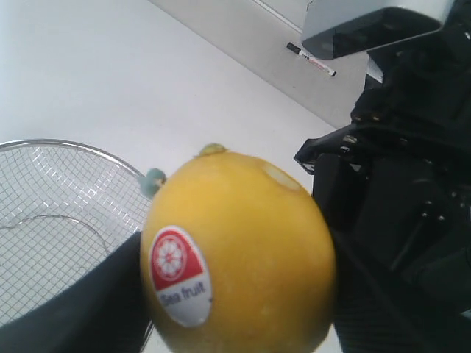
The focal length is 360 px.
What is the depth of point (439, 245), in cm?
15.0
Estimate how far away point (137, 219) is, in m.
0.358
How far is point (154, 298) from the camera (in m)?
0.086
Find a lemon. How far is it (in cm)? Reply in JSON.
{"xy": [238, 257], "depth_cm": 7.9}
